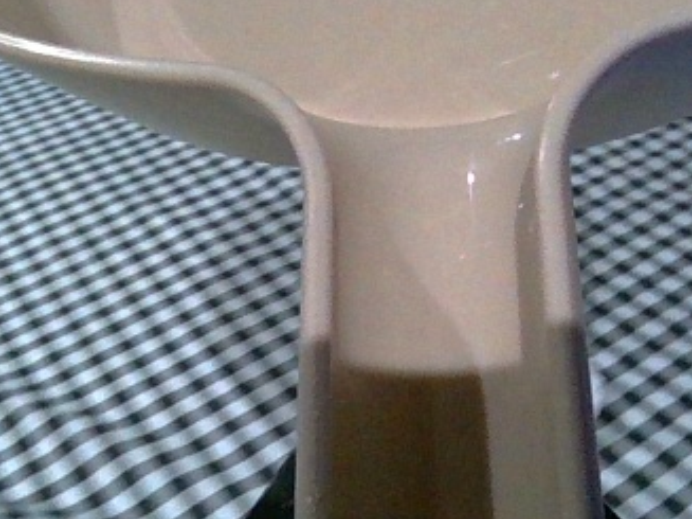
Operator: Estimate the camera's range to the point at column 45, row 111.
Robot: 779 millimetres
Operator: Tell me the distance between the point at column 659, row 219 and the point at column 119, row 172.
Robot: 410 millimetres
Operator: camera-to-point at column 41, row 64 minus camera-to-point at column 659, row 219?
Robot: -464 millimetres
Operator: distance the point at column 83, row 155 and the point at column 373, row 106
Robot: 591 millimetres
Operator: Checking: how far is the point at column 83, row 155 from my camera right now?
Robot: 709 millimetres
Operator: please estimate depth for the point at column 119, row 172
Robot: 682 millimetres
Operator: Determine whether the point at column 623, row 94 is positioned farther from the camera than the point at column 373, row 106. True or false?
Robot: False
